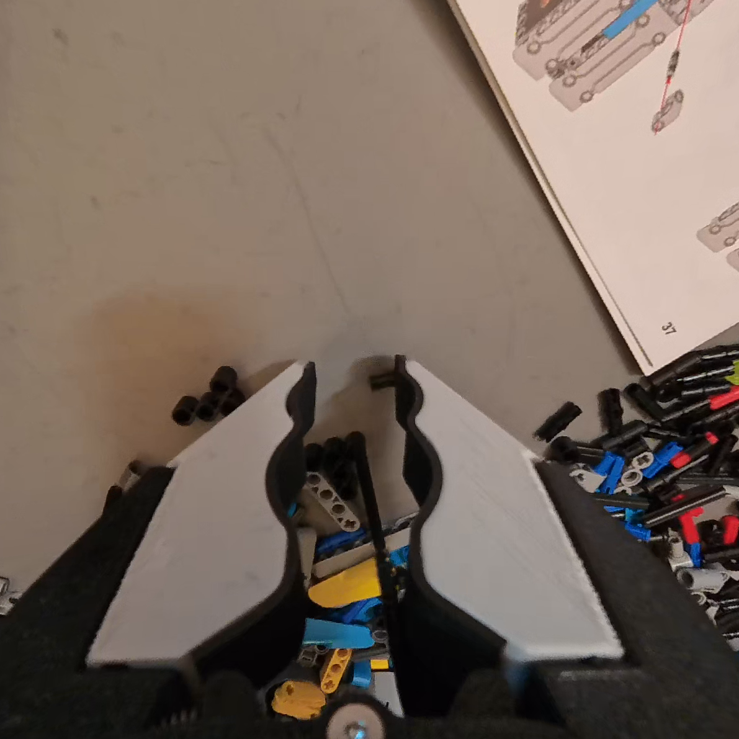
Input: Which one is farther, camera-wise: the surface at column 667, row 94 or the surface at column 518, row 640? Answer in JSON.
Output: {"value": "surface at column 667, row 94"}
Input: What's the 3D distance the surface at column 56, row 476 to the surface at column 128, row 321 (m)? Answer in JSON.
Output: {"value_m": 0.072}
Input: Which is further off, the surface at column 56, row 476 or the surface at column 89, row 284? Answer in JSON.
Output: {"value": "surface at column 56, row 476"}
Input: What's the depth of the surface at column 689, row 507 in this frame (m)? Answer in JSON.
Output: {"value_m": 0.181}
Input: What depth would a depth sensor at the camera report for the surface at column 730, row 66 (m)? Answer in JSON.
Output: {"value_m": 0.129}
Input: Checking: how far is the surface at column 128, row 321 from my camera right now (m)? Answer in JSON.
Output: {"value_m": 0.158}
Input: What distance is there between the surface at column 518, row 640 and the surface at column 689, row 507 (m)? Answer in JSON.
Output: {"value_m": 0.155}
